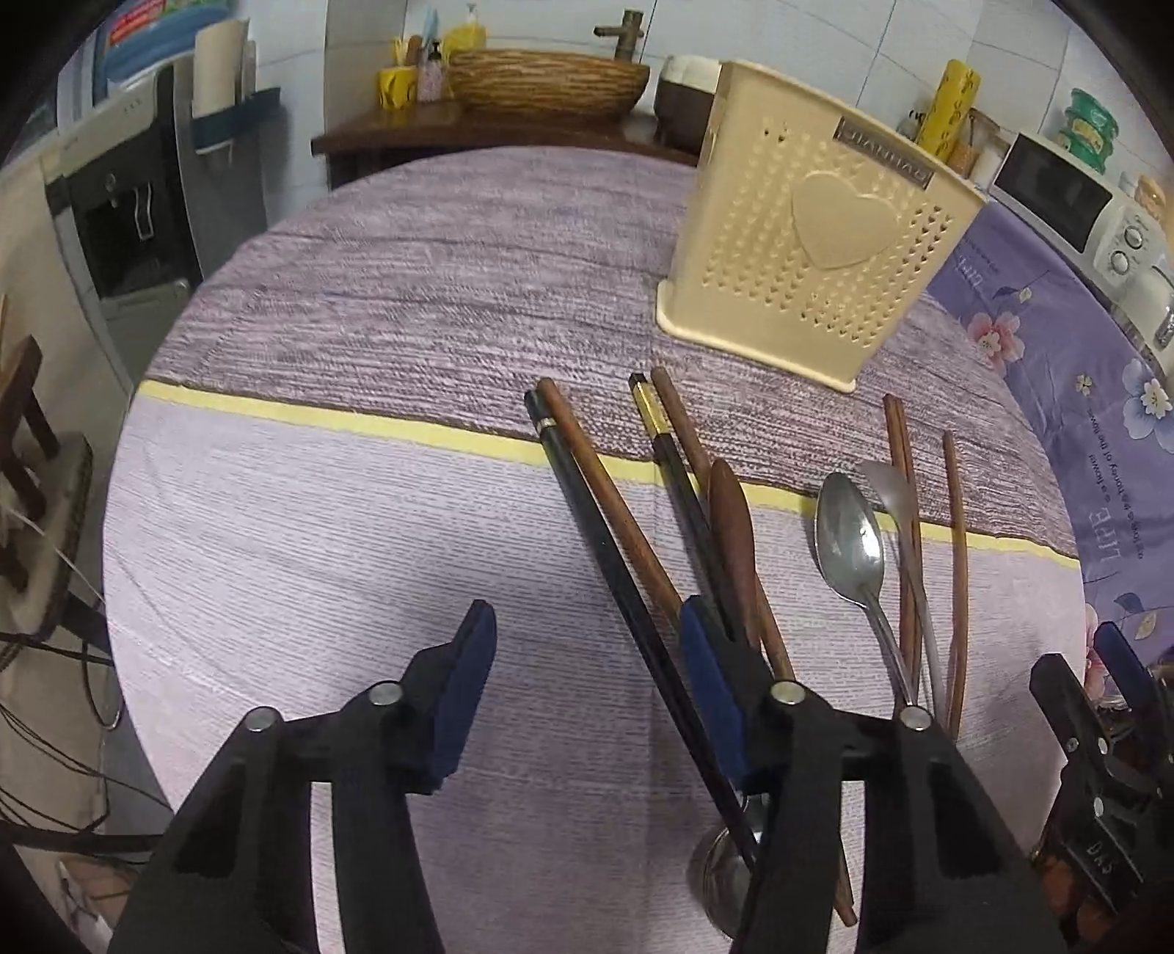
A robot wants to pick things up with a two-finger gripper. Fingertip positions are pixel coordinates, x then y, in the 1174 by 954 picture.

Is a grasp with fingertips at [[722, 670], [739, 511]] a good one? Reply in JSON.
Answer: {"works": false, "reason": "finger_hits_object"}

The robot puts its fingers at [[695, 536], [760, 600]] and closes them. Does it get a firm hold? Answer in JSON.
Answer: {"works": false, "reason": "slips"}

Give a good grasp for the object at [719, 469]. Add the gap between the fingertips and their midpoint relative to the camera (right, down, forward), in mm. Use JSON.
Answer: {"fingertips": [[663, 587], [780, 539]], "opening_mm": 56, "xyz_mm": [51, 26, 158]}

